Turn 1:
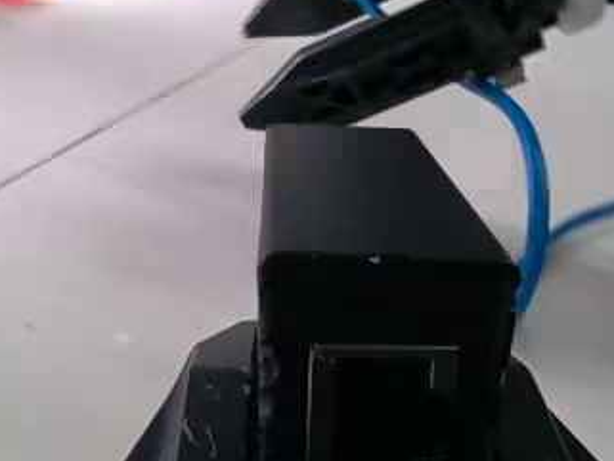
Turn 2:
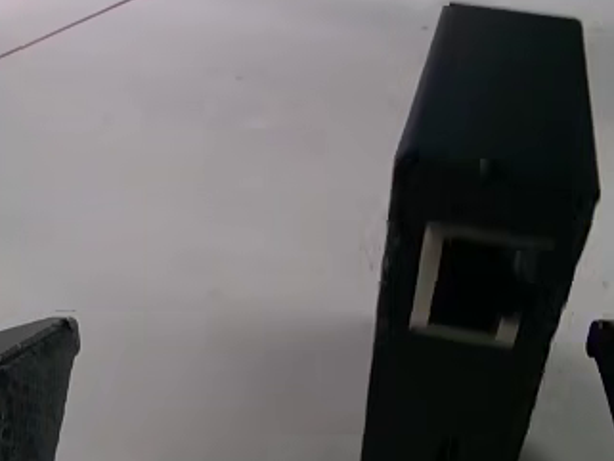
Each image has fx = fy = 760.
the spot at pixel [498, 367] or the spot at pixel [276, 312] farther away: The spot at pixel [276, 312]
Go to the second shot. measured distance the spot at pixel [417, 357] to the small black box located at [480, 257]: 0.015 m
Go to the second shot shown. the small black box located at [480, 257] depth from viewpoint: 0.080 m
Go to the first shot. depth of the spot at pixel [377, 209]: 0.073 m
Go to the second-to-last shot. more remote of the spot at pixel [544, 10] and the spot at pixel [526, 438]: The spot at pixel [544, 10]
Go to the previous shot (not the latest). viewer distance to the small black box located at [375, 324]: 0.063 m
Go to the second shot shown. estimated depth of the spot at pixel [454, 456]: 0.092 m
